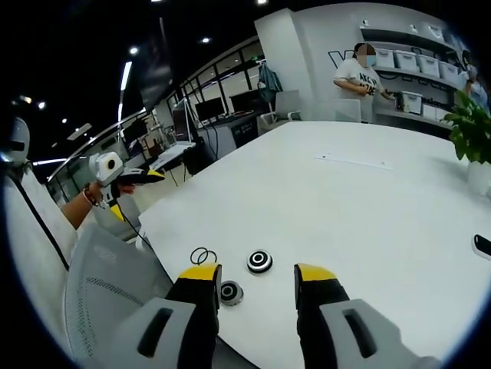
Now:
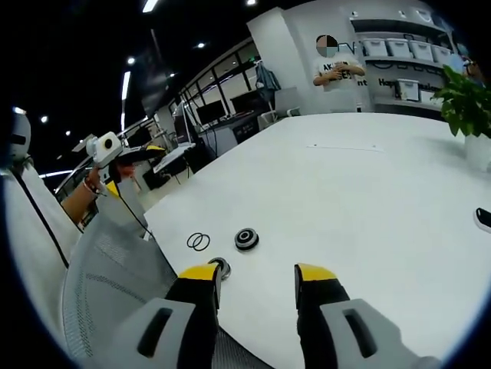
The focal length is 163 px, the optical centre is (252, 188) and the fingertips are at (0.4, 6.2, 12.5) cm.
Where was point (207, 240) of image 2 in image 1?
[214, 257]
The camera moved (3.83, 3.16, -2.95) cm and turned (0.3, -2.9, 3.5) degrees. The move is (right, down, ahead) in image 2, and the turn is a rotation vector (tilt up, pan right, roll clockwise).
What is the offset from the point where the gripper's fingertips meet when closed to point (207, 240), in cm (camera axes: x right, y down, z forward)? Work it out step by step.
Same point in image 1: (214, 257)
Lens distortion: too large to triangulate
Estimated depth ≈ 33.3 cm
Right of the camera ≈ -9.8 cm
Down from the camera ≈ 11.2 cm
Offset = (right, down, depth) - fingertips = (-9.8, 11.2, 33.3) - (0.4, 6.2, 12.5) = (-10.2, 5.0, 20.8) cm
If I closed now, would that point be between the fingertips? no
